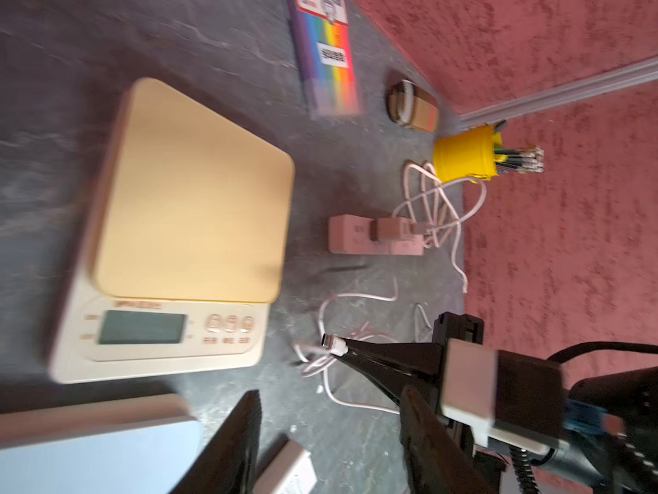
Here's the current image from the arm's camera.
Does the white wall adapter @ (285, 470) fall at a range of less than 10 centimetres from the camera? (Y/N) N
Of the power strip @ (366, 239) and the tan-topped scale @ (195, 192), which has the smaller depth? tan-topped scale
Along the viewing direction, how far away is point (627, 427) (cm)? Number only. 14.4
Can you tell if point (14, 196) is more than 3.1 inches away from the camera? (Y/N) Y
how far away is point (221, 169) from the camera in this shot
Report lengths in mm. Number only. 201
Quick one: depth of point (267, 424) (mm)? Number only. 272
